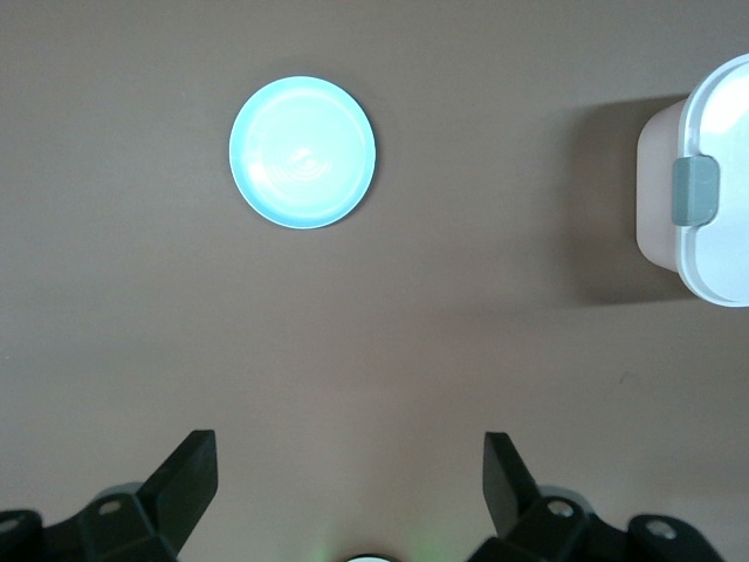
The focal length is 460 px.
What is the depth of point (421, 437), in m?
0.655
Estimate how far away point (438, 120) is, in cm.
57.1
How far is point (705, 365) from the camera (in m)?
0.618
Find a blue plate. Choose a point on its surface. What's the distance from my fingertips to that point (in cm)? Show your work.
Where the fingertips would meet: at (349, 457), depth ~ 16.4 cm
Blue plate: at (302, 152), depth ~ 58.1 cm
Ahead = object depth - fingertip depth = 58.1 - 16.4 = 41.7 cm
Right of the fingertips ~ -8.7 cm
Down from the fingertips ~ -23.3 cm
Total distance = sqrt(ahead**2 + right**2 + down**2) = sqrt(41.7**2 + (-8.7)**2 + (-23.3)**2) = 48.6 cm
